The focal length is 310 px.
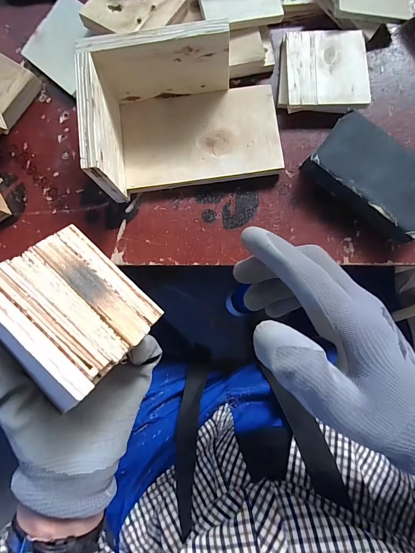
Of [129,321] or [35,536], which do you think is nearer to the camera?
[129,321]

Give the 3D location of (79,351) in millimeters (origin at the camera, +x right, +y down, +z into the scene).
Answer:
(-75, 43, 187)

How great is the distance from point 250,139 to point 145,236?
0.523 feet

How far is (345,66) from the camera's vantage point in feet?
1.088

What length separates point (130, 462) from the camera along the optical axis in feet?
1.373

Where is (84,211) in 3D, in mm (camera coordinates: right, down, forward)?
(-140, -76, 355)

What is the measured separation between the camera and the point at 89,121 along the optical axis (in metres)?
0.267

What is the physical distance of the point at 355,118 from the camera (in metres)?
0.317

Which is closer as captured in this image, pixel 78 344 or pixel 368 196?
pixel 78 344

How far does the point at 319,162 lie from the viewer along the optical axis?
12.38 inches

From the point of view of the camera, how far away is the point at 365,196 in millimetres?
313

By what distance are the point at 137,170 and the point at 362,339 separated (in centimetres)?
27.7

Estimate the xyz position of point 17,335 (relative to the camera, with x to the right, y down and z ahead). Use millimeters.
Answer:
(-103, 31, 174)

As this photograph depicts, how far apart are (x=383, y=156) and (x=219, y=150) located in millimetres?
172

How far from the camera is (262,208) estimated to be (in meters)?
0.349

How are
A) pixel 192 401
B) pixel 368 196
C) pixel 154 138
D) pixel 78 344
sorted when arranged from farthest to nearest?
pixel 192 401 > pixel 154 138 > pixel 368 196 > pixel 78 344

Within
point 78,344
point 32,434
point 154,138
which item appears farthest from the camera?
point 154,138

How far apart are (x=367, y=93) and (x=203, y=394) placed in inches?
16.53

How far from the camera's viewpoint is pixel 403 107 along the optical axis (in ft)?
1.149

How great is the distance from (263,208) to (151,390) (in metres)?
0.292

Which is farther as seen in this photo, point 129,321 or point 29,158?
point 29,158

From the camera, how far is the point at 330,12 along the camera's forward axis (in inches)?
13.12

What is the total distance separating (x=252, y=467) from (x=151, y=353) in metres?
0.169
